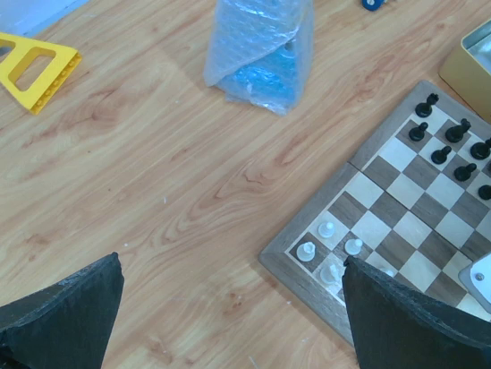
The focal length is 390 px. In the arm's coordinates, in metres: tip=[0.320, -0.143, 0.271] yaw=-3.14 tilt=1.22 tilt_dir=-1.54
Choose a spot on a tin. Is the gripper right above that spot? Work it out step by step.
Tin: at (480, 90)
Where the gripper would land: (248, 318)
Gap right in the image ≈ 0.262 m
Gap up in the image ≈ 0.248 m
Image right, in the arm's axes = (cos(yaw), sin(yaw)) = (cos(-3.14), sin(-3.14)) = (-1.000, -0.002)
Image up, in the arm's axes = (-sin(yaw), cos(yaw)) = (0.002, -1.000)
Move = gap right × image right + gap up × image up = 0.262 × (-1.000, -0.002) + 0.248 × (0.002, -1.000) = (-0.262, -0.249) m
Goal = tip + move = (0.320, -0.143) + (-0.262, -0.249) = (0.058, -0.392) m
Length of the move = √((-0.262)² + (-0.249)²) = 0.361 m
Lined up (within 0.02 m)? 0.361 ≥ 0.02, so no
